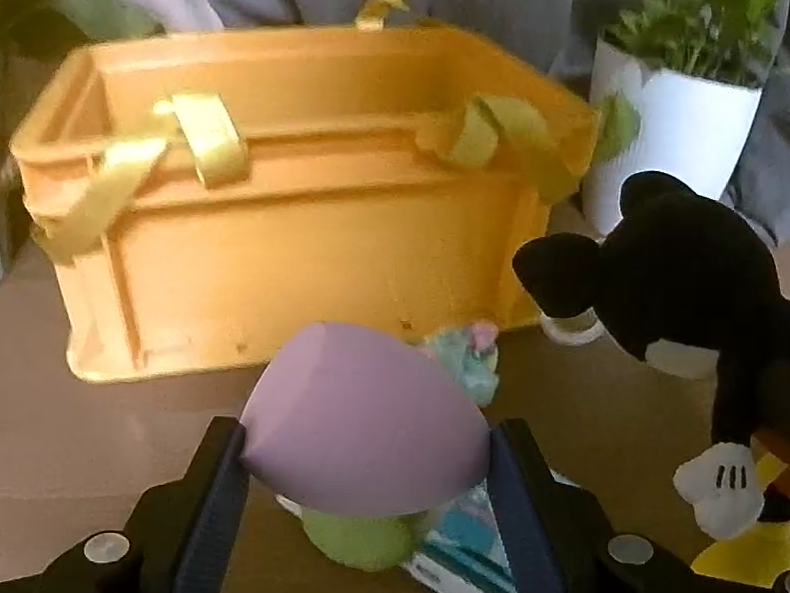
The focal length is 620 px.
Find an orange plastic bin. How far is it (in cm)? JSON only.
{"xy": [350, 222], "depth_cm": 30.2}
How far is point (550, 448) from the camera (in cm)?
29.9
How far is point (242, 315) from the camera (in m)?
0.321
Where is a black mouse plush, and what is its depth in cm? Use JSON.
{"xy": [682, 285], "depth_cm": 16.6}
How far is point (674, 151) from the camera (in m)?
0.397
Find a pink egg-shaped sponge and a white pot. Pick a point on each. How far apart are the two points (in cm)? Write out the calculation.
Pink egg-shaped sponge: at (361, 425), depth ≈ 10.6 cm
White pot: at (693, 122), depth ≈ 37.8 cm
Difference in the image plane ≈ 26.7 cm
Depth difference = 37.8 - 10.6 = 27.2 cm
Straight-line distance = √(difference in the image plane² + depth difference²) = √(26.7² + 27.2²) = 38.1 cm
